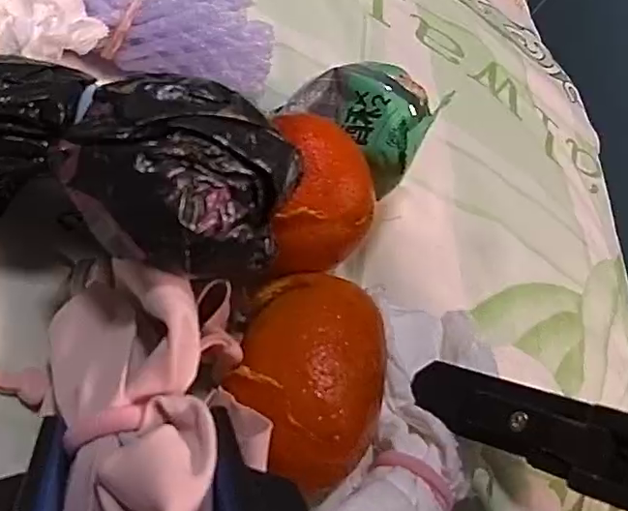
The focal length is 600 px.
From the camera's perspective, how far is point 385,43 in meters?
0.35

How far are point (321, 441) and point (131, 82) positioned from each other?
0.300ft

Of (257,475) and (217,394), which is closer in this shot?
(257,475)

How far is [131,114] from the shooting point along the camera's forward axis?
0.366 feet

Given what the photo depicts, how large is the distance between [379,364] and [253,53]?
0.12 meters

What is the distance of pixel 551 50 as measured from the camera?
1.38 m

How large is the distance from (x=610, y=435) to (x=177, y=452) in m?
0.09

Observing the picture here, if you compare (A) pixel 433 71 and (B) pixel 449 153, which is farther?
(A) pixel 433 71

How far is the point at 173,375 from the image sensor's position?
10.7cm

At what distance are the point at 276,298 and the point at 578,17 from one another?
58.52 inches

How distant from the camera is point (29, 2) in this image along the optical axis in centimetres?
16.3

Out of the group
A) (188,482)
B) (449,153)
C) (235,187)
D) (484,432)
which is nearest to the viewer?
(188,482)

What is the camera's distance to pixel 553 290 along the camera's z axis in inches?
11.82

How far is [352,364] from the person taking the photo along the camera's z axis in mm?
149

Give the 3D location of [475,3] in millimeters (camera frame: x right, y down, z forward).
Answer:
(175, -245, 545)

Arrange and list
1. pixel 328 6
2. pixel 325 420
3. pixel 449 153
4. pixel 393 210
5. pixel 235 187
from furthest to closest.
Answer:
pixel 328 6, pixel 449 153, pixel 393 210, pixel 325 420, pixel 235 187

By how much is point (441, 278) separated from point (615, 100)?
105.9 cm

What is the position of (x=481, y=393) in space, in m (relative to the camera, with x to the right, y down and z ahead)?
(0.049, 0.037, 0.161)

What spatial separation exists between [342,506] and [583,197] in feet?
1.18

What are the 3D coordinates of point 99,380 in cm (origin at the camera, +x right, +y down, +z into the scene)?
(-4.0, 2.4, 10.5)

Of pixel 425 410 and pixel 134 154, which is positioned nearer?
pixel 134 154

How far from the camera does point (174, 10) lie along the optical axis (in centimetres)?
19.6

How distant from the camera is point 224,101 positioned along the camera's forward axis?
4.89 inches
